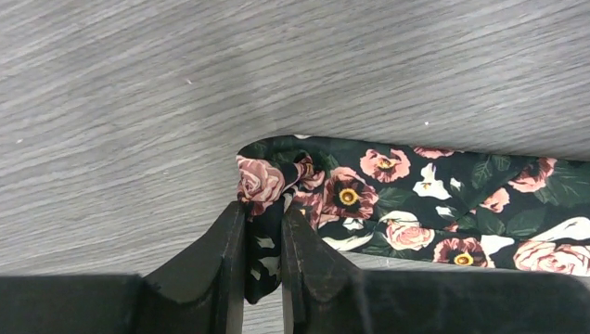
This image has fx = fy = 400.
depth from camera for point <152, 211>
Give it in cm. 18.5 centimeters
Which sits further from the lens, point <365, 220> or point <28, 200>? point <28, 200>
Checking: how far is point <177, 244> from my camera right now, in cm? 18.9 centimeters
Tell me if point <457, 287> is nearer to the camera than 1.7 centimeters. no
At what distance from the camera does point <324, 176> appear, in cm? 16.0 centimeters
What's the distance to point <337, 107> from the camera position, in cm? 16.1 centimeters
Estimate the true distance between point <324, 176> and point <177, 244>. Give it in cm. 8.1 centimeters
